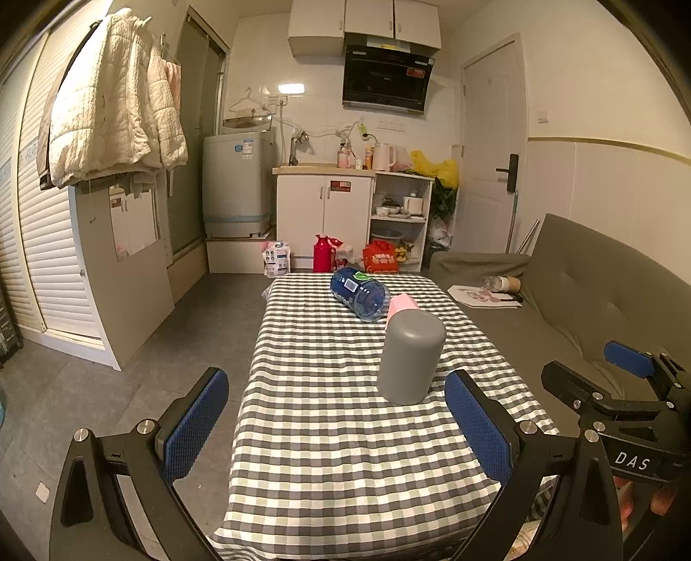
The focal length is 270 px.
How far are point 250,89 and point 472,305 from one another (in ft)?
8.012

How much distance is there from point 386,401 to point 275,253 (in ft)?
5.673

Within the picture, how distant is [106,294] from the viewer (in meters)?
0.813

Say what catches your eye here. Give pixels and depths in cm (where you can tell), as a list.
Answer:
- blue water bottle (359, 294)
- checked table (328, 432): 26.1 cm
- grey cup (410, 356): 27.0 cm

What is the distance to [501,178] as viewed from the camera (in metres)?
1.422

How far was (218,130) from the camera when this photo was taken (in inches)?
73.53

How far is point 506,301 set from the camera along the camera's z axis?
3.377ft

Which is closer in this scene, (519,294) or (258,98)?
(519,294)

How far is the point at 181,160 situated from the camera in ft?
2.983

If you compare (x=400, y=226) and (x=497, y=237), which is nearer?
(x=497, y=237)

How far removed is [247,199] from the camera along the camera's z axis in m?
1.756

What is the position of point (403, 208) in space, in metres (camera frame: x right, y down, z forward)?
(0.577, -0.736, 2.115)

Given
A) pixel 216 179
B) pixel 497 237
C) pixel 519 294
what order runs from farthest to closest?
pixel 216 179
pixel 497 237
pixel 519 294

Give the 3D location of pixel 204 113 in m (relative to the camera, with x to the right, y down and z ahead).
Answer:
(-1.055, -1.460, 1.574)

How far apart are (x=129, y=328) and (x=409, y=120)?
257.7 cm

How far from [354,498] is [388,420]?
107 millimetres

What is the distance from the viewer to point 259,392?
0.303 metres

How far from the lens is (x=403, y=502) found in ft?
0.598
